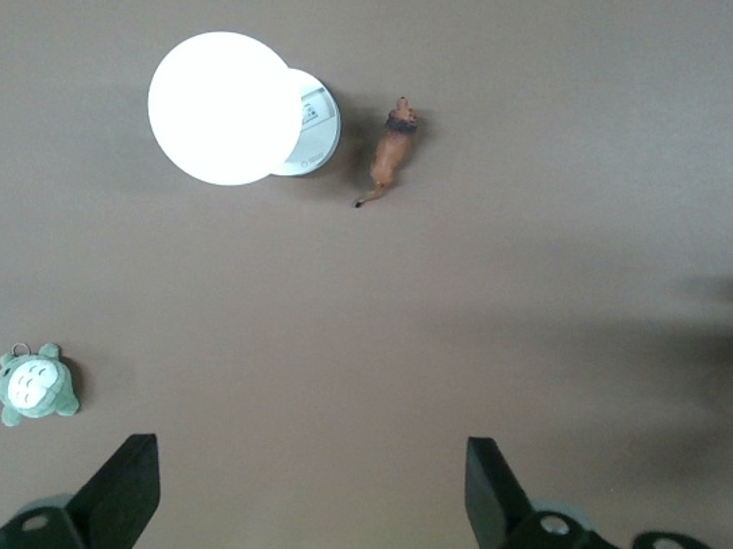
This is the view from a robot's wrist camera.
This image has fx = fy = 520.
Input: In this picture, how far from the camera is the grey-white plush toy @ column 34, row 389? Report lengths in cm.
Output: 63.1 cm
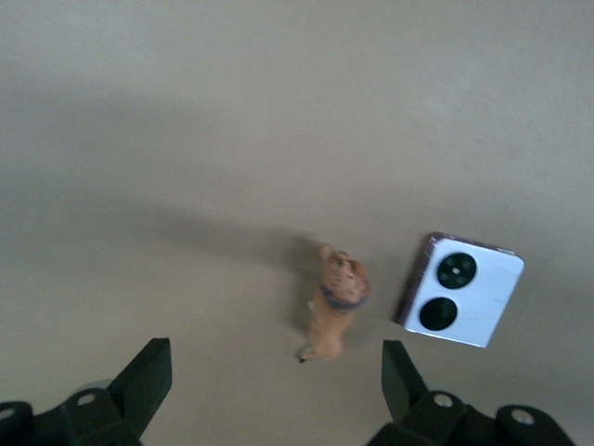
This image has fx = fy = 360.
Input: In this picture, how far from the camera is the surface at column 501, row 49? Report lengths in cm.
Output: 24.5 cm
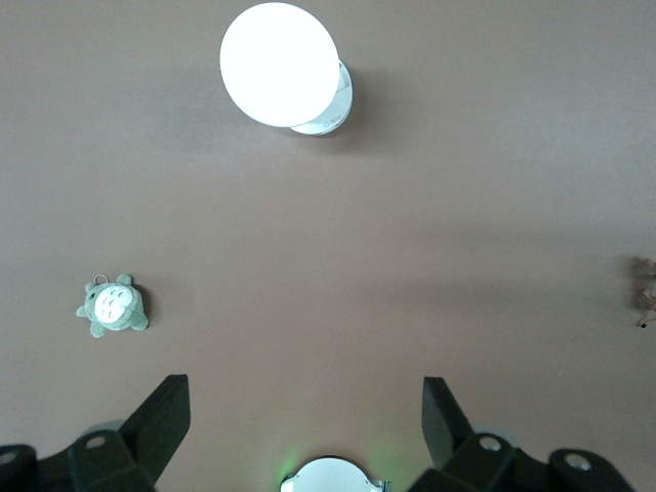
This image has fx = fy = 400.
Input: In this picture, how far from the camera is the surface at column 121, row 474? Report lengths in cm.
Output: 8.6 cm
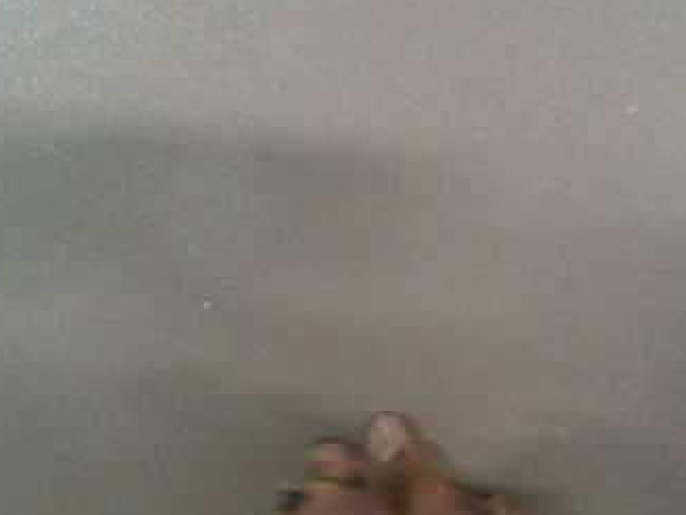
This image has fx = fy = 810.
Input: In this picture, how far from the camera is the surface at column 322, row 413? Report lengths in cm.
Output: 17.5 cm
